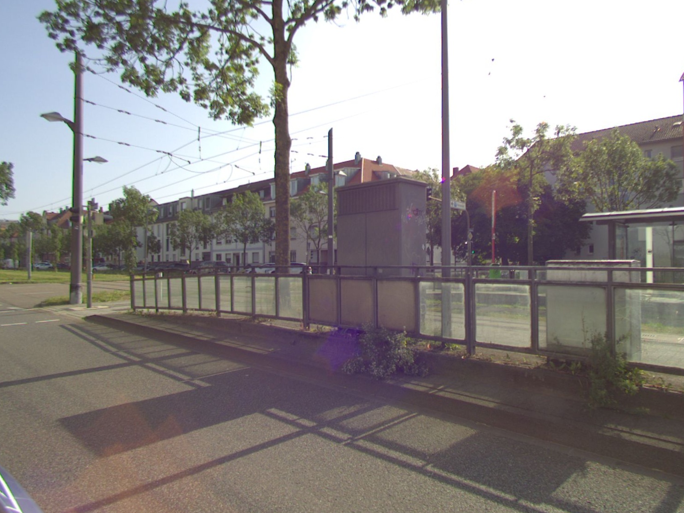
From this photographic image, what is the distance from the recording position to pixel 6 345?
8706 mm

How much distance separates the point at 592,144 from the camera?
24.0 m

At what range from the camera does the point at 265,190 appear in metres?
66.5

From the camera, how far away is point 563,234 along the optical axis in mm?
37089

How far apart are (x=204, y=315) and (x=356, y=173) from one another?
4698 centimetres

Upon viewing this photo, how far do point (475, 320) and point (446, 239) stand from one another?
8.82ft

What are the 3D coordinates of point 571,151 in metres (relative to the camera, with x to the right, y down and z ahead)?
(7.95, -3.52, 15.50)

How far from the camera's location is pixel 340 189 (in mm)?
6809

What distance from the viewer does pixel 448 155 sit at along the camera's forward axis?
5.34m

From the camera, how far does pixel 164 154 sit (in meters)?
18.6

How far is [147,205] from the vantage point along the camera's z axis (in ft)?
145

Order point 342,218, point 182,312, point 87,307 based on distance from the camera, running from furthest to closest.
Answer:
1. point 87,307
2. point 182,312
3. point 342,218

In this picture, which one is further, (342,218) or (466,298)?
(342,218)

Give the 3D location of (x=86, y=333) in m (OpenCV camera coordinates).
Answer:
(-5.27, 1.54, 9.86)

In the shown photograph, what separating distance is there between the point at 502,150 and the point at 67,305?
15.8 m

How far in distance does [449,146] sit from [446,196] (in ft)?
1.88

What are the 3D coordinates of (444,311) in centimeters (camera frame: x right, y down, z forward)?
(121, 62, 533)

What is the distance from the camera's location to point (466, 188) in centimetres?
4187

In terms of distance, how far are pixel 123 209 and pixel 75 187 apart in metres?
29.5

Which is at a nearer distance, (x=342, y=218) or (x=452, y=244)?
(x=452, y=244)

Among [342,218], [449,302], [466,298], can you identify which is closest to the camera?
[466,298]

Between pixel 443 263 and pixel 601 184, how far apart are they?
23.8m

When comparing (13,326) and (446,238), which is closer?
(446,238)
